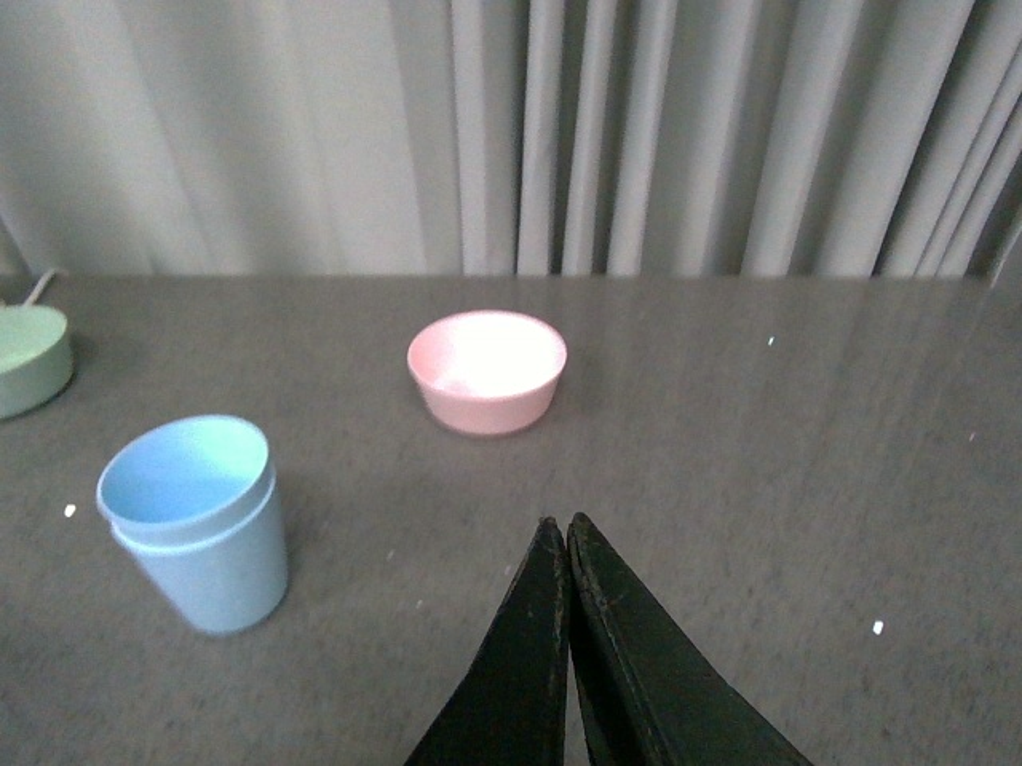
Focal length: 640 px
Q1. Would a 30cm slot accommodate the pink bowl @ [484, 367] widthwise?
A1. yes

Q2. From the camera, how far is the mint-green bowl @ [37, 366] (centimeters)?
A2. 50.3cm

